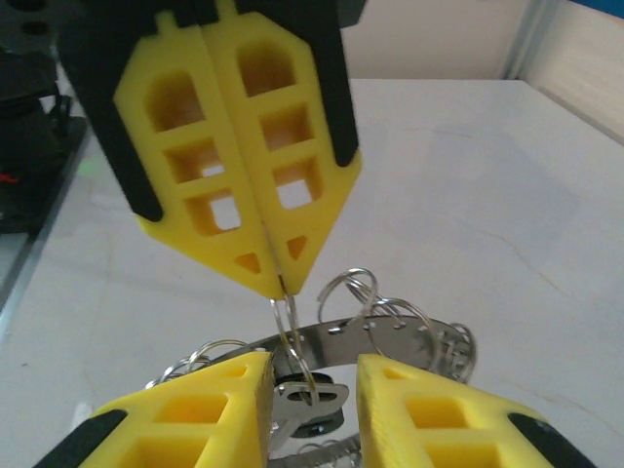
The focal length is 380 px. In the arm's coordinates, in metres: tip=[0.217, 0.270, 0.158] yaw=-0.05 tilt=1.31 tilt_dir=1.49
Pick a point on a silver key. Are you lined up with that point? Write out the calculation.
Silver key: pixel (293, 411)
Going straight down, the gripper lands at: (306, 413)
Gap right in the image ≈ -0.004 m
Gap up in the image ≈ 0.003 m
Image right, in the arm's axes = (cos(yaw), sin(yaw)) = (cos(-0.05), sin(-0.05)) = (0.999, -0.050)
Image up, in the arm's axes = (-sin(yaw), cos(yaw)) = (0.050, 0.999)
Move = gap right · image right + gap up · image up = -0.004 · (0.999, -0.050) + 0.003 · (0.050, 0.999) = (-0.004, 0.003) m
Target = tip + move = (0.217, 0.270) + (-0.004, 0.003) = (0.213, 0.273) m
Length of the move = √((-0.004)² + 0.003²) = 0.005 m
Lined up (within 0.02 m)? 0.005 < 0.02, so yes
